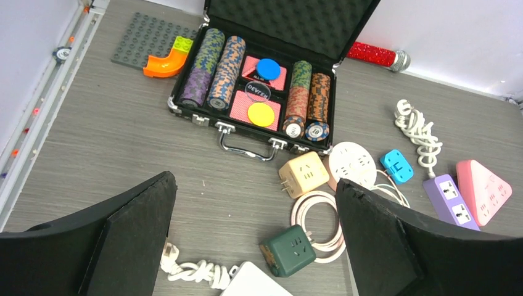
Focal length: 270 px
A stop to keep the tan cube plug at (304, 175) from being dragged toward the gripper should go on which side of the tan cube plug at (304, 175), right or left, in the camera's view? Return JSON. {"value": "left"}
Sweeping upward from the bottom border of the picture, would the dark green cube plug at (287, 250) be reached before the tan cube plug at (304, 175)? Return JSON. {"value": "yes"}
